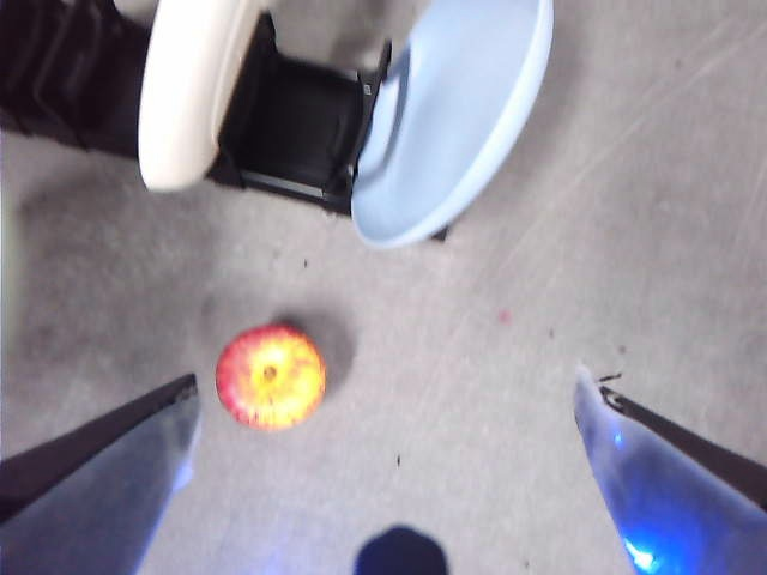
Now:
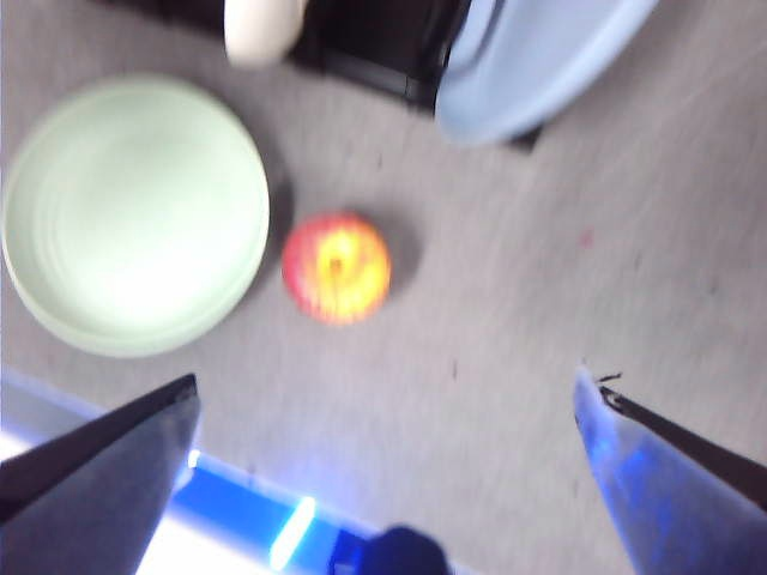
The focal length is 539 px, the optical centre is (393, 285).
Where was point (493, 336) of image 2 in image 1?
[431, 418]
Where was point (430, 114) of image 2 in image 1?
[348, 215]
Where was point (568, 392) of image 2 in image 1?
[508, 464]
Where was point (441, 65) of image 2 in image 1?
[351, 174]
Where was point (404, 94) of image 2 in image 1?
[322, 198]
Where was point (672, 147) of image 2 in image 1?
[568, 226]
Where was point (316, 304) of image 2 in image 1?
[254, 413]
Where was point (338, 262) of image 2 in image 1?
[272, 369]
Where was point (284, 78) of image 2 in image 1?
[206, 192]
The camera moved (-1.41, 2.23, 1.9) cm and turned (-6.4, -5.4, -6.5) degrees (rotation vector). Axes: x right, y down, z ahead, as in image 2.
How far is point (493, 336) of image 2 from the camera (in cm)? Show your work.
In image 1: (431, 418)
Lens distortion: small
With the camera's turn undone = (431, 418) rotated by (6.4, 5.4, 6.5) degrees = (469, 363)
Parallax in y = 363 − 336 = 27 px
Pixels from centre = 363 − 285 = 78 px
Depth = (focal length × move down − pixels from centre × move ahead) ÷ parallax = (539 × 2.23 − 78 × 1.9) ÷ 27 = (1201.97 − 148.2) ÷ 27 = 1053.77 ÷ 27 = 39.0 cm
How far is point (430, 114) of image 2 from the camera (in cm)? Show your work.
In image 1: (348, 215)
Lens distortion: small
With the camera's turn undone = (348, 215) rotated by (6.4, 5.4, 6.5) degrees = (410, 151)
Parallax in y = 151 − 114 = 37 px
Pixels from centre = 151 − 285 = -134 px
Depth = (focal length × move down − pixels from centre × move ahead) ÷ parallax = (539 × 2.23 − (-134) × 1.9) ÷ 37 = (1201.97 − (-254.6)) ÷ 37 = 1456.57 ÷ 37 = 39.4 cm
